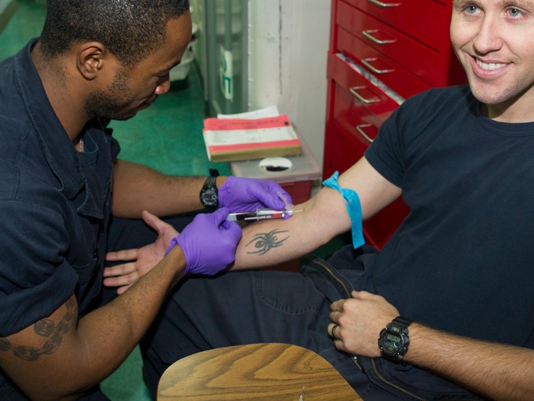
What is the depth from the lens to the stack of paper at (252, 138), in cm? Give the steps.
Edge pixels: (204, 140), (297, 137)
Physical size across the view ≈ 35.6 cm
Apparent size = sqrt((297 - 204)^2 + (140 - 137)^2) = 93 px
Focal length ≈ 540 px
Distance from the camera = focal length * physical size / apparent size = 540 * 35.6 / 93 = 206.7 cm
